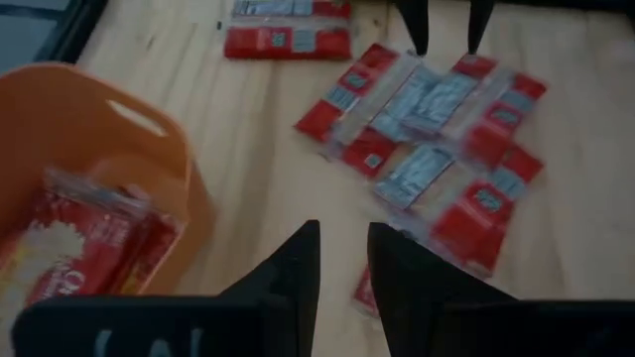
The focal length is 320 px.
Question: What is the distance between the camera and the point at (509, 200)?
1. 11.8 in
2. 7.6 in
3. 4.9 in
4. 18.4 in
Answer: 1

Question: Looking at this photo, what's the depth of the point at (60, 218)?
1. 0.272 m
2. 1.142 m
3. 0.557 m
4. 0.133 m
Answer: 1

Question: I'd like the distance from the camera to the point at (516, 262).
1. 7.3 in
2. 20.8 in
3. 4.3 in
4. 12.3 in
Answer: 4

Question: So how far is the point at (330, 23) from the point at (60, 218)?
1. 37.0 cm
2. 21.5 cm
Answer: 1

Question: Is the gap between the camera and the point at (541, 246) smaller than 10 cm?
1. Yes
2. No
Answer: 2

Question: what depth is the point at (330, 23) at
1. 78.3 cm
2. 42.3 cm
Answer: 2

